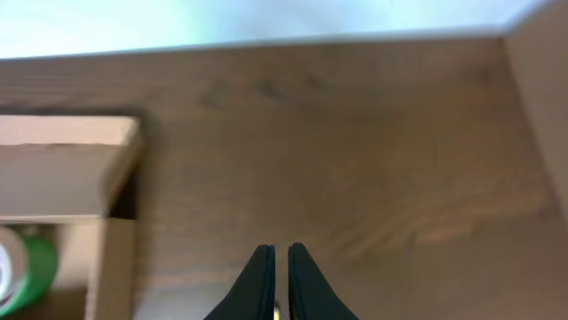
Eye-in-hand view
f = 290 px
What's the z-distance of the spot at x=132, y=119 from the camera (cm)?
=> 37.7 cm.
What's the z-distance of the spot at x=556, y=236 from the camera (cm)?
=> 45.4 cm.
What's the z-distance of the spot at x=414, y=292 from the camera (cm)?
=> 40.7 cm.
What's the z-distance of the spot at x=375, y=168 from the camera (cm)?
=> 44.2 cm.
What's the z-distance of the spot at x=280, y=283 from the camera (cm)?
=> 38.6 cm.
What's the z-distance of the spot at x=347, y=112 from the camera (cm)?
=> 45.8 cm.
